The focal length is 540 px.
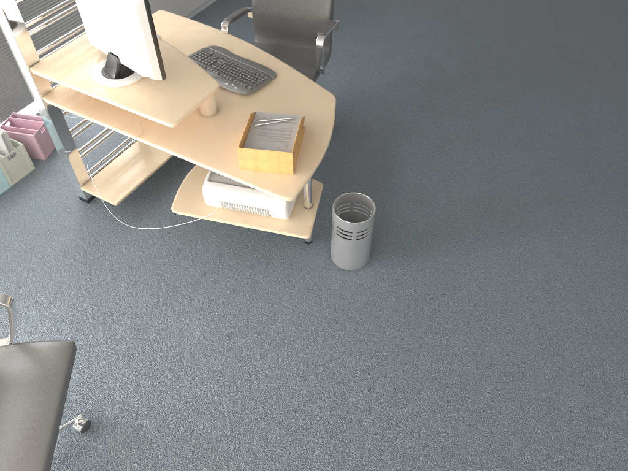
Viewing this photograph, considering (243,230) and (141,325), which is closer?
(141,325)

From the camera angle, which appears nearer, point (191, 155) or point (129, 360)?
point (191, 155)

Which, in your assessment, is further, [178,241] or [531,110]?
[531,110]

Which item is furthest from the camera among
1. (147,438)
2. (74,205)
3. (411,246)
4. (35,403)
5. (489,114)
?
(489,114)

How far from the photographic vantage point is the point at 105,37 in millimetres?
2367

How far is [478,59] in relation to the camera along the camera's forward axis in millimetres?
4175

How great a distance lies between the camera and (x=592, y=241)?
117 inches

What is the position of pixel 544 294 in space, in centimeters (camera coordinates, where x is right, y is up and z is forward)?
(116, -30, 275)

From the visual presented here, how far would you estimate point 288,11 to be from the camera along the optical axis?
318cm

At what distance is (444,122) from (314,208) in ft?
4.63

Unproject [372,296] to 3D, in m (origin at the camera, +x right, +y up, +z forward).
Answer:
(0.29, -0.31, 2.74)

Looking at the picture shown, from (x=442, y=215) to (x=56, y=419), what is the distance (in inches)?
85.8

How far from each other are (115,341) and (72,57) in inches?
52.9

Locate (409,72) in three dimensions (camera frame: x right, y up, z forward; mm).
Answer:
(716, 1219, 4058)

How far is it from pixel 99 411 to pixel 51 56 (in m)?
1.64

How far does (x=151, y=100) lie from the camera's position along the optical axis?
7.60 ft

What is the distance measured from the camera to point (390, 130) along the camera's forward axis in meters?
3.60

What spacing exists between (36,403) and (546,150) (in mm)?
3128

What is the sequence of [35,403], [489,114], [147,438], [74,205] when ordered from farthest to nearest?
[489,114], [74,205], [147,438], [35,403]

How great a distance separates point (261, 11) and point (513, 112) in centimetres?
182

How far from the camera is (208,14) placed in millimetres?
4620

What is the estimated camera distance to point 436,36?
14.4ft

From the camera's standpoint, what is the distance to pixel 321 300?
2721 millimetres
